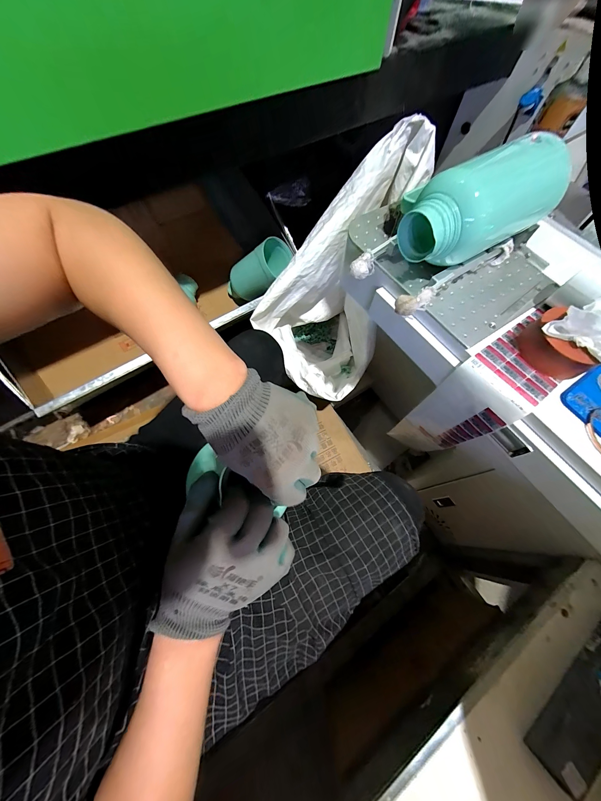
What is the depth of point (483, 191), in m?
0.362
